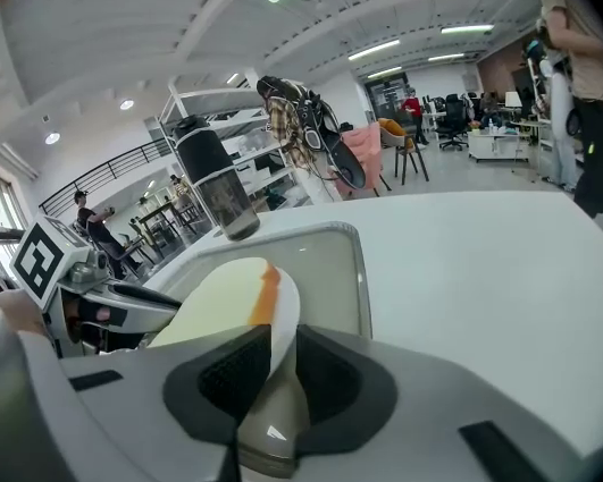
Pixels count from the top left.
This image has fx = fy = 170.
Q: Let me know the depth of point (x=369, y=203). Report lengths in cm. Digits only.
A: 28.1
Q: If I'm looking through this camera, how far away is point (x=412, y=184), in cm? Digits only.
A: 202.3
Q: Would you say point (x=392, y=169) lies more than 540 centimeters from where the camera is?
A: nope
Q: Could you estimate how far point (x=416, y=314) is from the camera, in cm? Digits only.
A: 11.0
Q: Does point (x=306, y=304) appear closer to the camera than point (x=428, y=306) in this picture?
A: nope
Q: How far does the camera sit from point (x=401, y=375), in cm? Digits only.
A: 4.9
